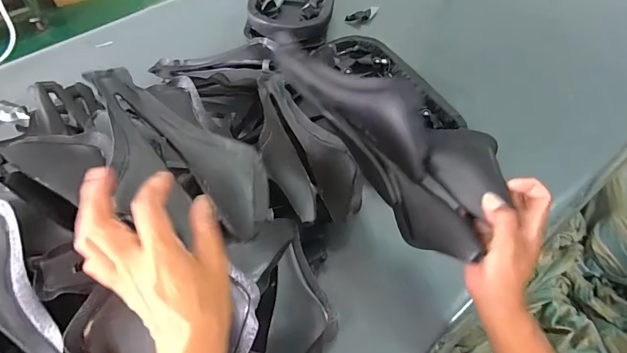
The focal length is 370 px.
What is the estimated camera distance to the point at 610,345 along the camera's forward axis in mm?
1054

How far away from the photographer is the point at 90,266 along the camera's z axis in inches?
10.53

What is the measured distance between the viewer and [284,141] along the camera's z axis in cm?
46.4

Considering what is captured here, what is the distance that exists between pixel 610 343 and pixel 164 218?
4.298ft

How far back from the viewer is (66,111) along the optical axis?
495mm

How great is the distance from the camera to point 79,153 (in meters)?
0.387

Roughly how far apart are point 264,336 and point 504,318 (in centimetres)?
23.7

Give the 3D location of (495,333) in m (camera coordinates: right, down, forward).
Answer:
(0.176, 0.152, 0.362)

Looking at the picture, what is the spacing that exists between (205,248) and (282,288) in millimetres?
159

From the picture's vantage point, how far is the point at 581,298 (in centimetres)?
116.8

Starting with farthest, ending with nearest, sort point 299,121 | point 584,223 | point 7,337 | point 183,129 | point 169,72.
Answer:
point 584,223
point 169,72
point 299,121
point 183,129
point 7,337

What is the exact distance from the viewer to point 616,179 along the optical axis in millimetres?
1225

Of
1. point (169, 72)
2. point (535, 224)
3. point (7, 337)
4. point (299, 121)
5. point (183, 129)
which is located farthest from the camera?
point (169, 72)

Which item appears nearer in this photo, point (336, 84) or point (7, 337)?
point (7, 337)

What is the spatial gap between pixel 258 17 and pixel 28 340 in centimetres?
51.8

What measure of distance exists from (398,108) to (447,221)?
0.125 meters

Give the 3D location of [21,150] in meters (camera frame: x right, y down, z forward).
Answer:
(-0.291, -0.026, 0.374)

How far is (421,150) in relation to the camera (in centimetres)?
37.2

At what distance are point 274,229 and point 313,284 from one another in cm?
7.5

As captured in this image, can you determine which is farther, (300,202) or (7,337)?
(300,202)

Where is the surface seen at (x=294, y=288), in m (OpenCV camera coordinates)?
(-0.020, 0.124, 0.413)

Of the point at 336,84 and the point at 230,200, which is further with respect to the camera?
the point at 336,84

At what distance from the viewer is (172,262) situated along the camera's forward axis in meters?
0.249
